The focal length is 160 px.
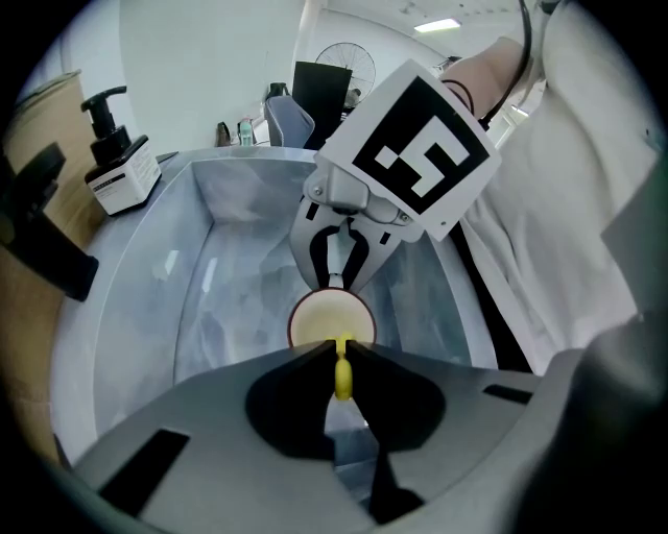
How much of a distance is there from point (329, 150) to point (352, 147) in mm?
12

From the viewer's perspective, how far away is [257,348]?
0.19m

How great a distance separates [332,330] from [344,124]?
5.83 inches

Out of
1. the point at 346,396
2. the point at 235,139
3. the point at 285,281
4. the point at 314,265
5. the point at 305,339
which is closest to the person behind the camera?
the point at 346,396

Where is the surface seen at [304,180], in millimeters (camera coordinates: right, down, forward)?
(-55, -135, 231)

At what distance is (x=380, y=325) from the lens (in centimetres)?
23.5

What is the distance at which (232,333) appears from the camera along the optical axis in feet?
0.62

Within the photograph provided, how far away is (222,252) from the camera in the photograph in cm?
24.5

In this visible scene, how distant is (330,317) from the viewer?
0.463 ft

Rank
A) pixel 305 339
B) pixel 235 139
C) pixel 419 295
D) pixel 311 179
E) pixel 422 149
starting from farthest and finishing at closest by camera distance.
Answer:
pixel 235 139
pixel 419 295
pixel 305 339
pixel 311 179
pixel 422 149

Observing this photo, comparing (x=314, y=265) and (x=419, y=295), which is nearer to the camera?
(x=314, y=265)

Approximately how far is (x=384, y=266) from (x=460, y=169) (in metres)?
0.23

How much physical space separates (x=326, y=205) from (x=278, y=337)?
0.609 ft

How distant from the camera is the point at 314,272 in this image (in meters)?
0.16

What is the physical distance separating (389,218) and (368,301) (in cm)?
17.3

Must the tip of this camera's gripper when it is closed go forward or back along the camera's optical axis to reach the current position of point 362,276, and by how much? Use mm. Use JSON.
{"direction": "forward", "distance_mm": 51}

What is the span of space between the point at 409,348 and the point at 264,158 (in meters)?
0.35

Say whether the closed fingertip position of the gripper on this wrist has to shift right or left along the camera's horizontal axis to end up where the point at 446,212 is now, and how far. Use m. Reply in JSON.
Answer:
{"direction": "right", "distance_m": 0.057}

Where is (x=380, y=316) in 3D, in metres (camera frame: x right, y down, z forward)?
(0.068, 0.083, 0.243)

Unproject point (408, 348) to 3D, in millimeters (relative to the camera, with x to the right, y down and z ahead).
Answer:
(103, 123, 205)

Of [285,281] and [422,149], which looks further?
[285,281]

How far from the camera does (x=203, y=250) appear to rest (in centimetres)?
23.7

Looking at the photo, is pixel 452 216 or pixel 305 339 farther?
pixel 305 339

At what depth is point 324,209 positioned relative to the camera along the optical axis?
122mm

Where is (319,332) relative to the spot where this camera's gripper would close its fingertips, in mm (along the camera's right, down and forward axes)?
(-25, 7, 25)

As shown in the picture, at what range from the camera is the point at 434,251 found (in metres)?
0.17

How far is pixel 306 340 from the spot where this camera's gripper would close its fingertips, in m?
0.04
